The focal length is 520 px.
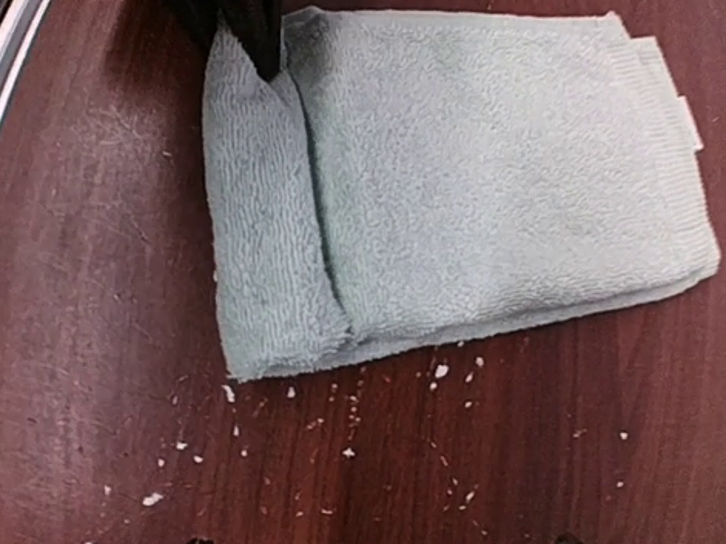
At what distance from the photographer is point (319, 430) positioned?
174 mm

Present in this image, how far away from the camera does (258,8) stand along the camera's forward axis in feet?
0.474

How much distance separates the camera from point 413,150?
17.7cm

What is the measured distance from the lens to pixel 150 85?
0.181m

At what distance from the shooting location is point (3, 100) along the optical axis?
16.8 centimetres

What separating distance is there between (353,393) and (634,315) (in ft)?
0.420

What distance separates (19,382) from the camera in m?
0.154

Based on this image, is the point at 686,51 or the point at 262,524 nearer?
the point at 262,524

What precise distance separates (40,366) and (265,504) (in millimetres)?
93

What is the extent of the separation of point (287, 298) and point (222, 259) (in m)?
0.023

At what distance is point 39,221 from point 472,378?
170mm

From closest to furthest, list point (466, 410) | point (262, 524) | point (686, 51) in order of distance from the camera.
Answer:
1. point (262, 524)
2. point (466, 410)
3. point (686, 51)

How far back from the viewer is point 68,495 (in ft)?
0.498

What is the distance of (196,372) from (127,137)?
0.293ft

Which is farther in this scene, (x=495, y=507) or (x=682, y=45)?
(x=682, y=45)

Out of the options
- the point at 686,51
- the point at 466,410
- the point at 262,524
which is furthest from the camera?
the point at 686,51

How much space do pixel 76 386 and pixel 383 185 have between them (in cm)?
12.5

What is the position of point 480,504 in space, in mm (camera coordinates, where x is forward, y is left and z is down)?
(181, -44, 88)

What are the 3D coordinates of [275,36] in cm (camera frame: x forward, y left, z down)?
(16.0, 2.9, -7.8)

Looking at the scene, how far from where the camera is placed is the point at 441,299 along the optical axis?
16.6cm

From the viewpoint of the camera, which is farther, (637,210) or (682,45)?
(682,45)

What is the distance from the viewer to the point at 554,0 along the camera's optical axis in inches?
8.99

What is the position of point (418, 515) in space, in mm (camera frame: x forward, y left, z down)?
(176, -20, 89)
